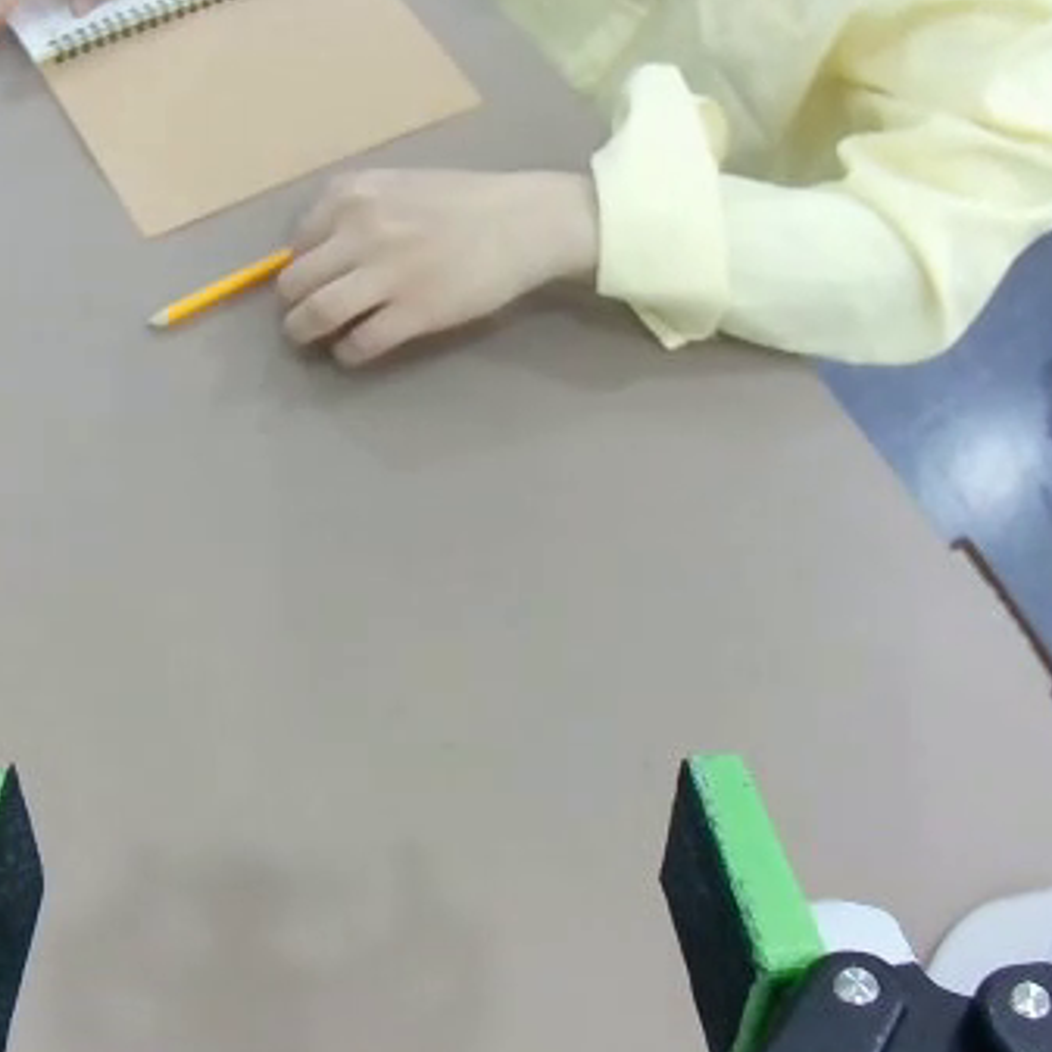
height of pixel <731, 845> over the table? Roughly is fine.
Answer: 344mm.
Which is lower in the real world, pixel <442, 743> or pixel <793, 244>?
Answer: Pixel <442, 743>.
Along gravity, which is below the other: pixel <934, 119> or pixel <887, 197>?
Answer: Pixel <887, 197>.
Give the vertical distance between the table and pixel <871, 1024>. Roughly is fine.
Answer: 367mm.
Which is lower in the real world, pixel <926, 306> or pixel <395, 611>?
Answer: Pixel <395, 611>.
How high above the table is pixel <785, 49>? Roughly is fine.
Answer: 81mm.
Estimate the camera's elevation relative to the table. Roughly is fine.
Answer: 456mm.
